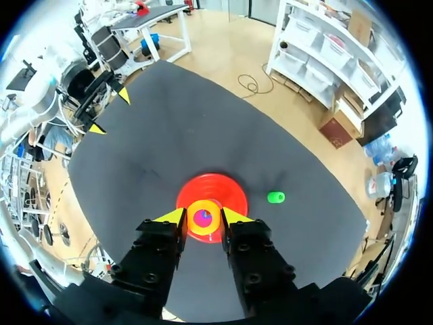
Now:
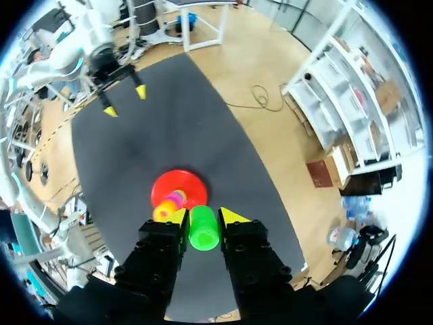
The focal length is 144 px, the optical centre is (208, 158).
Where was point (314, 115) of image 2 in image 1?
[306, 79]
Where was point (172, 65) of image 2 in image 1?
[152, 75]
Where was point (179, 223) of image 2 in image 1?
on the gripper
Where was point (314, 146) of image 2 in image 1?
[318, 109]
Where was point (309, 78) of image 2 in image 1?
[285, 46]
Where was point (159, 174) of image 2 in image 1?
[179, 187]
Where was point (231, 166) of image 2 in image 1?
[258, 147]
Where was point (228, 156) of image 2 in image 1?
[249, 138]
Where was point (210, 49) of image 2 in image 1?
[183, 59]
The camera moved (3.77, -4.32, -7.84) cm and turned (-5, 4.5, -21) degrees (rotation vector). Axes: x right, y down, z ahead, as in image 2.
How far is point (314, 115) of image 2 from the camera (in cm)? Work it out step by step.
In image 1: (306, 79)
Lens distortion: too large to triangulate
Depth ≈ 120.5 cm
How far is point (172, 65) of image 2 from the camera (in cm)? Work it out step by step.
In image 1: (152, 75)
Lens distortion: too large to triangulate
Depth ≈ 51.5 cm
